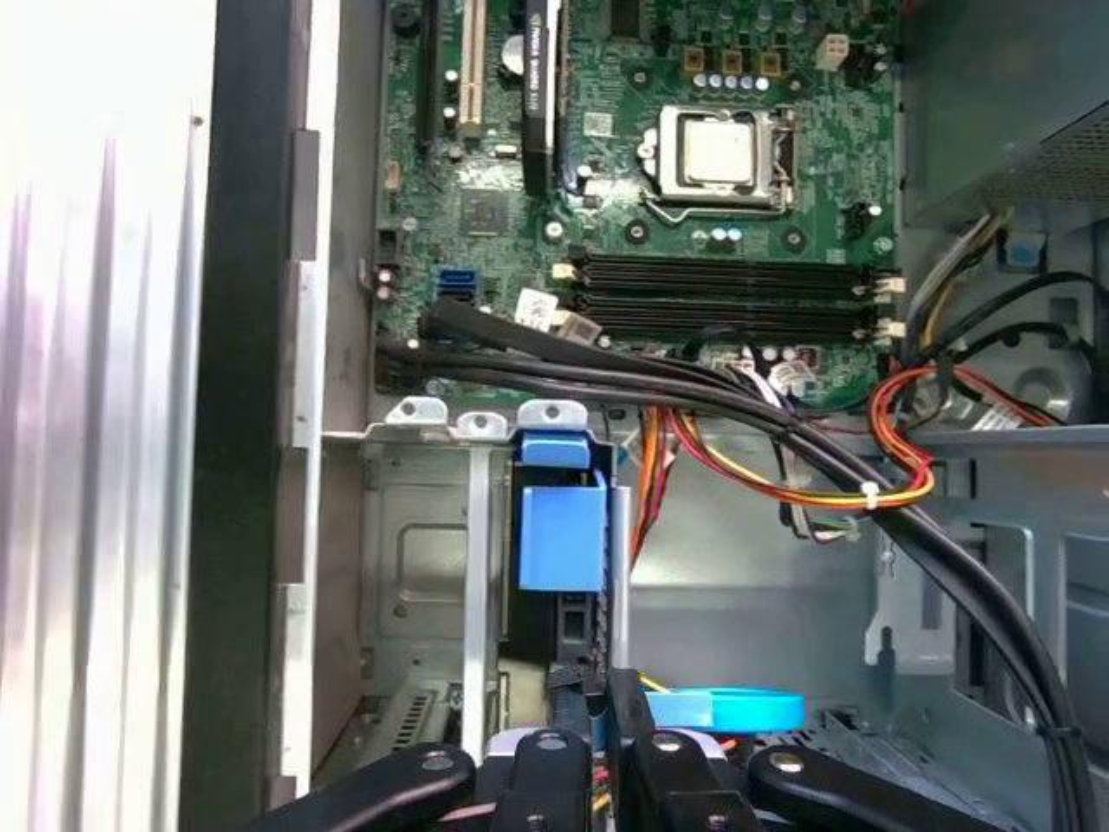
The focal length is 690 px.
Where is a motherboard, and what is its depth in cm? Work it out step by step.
Pixel: (621, 174)
Endpoints: (382, 190), (893, 203)
Apparent size = √((893 − 382)² + (203 − 190)²) = 511 px
True size ≈ 24.2 cm
Distance from the camera = focal length × true size / apparent size = 690 × 24.2 / 511 = 32.7 cm
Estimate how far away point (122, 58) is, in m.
0.331
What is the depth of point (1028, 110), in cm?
25.2
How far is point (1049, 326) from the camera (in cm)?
33.2
